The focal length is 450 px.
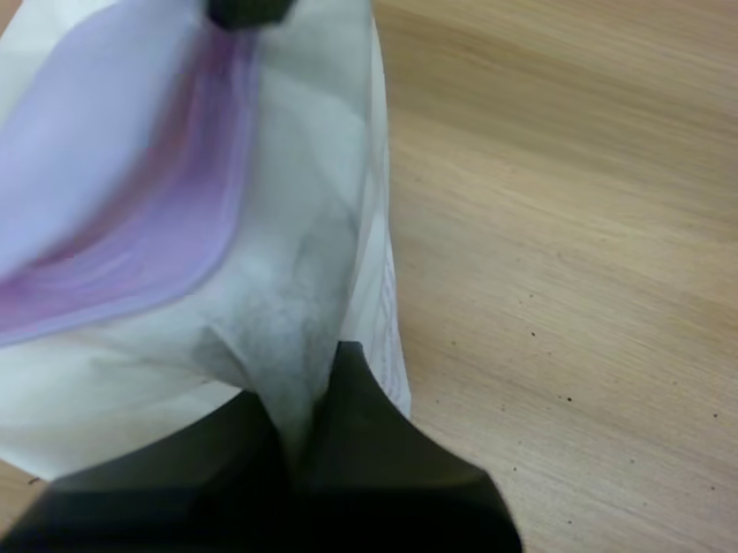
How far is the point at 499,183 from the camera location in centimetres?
19.1

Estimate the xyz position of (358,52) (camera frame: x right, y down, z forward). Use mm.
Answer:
(-9, -105, 210)

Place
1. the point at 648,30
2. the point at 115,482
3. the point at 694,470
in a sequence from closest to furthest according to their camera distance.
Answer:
the point at 115,482
the point at 694,470
the point at 648,30

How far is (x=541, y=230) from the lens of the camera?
7.21 inches

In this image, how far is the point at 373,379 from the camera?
4.10 inches

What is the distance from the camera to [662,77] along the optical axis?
8.75 inches

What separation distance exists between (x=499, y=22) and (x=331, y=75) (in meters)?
0.10

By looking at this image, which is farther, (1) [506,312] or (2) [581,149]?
(2) [581,149]

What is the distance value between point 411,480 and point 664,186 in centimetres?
19.8

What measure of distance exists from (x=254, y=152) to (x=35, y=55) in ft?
0.43

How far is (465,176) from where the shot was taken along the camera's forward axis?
0.19 meters

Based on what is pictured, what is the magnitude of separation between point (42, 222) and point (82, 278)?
0.106 feet

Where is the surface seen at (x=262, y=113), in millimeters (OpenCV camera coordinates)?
(-47, -65, 181)

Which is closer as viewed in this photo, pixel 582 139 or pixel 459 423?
pixel 459 423

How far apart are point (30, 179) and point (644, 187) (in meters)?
0.26

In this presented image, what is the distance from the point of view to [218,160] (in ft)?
0.58

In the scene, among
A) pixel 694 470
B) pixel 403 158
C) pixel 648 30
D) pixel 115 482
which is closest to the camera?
pixel 115 482

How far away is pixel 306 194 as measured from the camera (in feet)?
0.54

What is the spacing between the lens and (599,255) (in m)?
0.18

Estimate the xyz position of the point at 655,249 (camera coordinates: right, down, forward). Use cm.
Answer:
(11.5, -1.0, 18.4)

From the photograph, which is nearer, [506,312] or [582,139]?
[506,312]

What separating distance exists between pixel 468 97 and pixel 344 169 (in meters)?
0.07

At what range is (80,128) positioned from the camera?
7.49 inches
